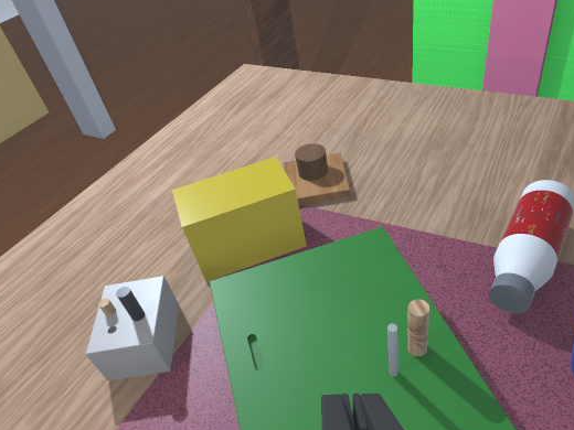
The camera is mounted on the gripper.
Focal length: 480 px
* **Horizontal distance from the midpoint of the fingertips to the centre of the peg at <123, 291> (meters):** 0.246 meters
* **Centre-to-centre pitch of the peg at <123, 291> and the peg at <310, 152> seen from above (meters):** 0.246 meters
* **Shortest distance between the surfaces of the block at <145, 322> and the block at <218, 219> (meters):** 0.032 meters
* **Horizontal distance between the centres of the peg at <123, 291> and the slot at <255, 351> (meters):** 0.116 meters
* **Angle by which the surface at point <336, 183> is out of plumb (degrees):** 90°
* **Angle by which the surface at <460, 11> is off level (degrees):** 90°
